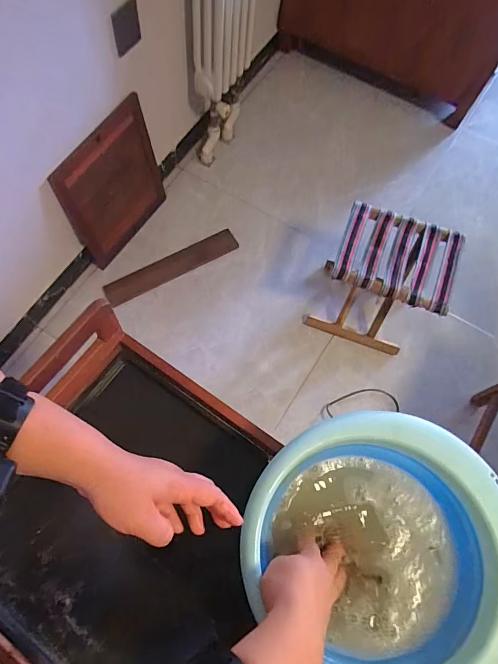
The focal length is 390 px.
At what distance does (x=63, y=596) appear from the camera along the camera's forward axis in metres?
0.43

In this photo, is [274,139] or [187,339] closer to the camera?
[187,339]

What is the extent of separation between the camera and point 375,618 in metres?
0.40

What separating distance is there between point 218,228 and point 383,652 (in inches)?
49.88

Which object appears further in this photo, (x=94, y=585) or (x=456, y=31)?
(x=456, y=31)

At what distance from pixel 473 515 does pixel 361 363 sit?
864 millimetres

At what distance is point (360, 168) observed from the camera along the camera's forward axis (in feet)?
5.25

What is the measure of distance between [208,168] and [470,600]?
1514mm

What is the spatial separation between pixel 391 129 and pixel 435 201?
32.3 cm

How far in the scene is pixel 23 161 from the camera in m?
0.97

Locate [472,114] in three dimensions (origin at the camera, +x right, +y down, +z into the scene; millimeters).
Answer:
(850, -818, 1746)

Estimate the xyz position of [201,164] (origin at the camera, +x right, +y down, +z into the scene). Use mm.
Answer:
(-187, -609, 1551)

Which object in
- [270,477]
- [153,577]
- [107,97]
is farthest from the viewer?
[107,97]

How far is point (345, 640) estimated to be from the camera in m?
0.39

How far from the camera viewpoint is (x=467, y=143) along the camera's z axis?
167.4 centimetres

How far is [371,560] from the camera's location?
430 mm

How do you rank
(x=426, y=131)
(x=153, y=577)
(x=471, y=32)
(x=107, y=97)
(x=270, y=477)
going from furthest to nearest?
(x=426, y=131), (x=471, y=32), (x=107, y=97), (x=153, y=577), (x=270, y=477)

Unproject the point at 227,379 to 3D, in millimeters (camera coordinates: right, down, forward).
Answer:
(-70, 154, 1207)

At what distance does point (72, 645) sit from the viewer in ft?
1.34

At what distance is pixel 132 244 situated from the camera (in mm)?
1345

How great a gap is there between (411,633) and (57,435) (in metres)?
0.42

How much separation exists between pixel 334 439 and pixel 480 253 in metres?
1.31
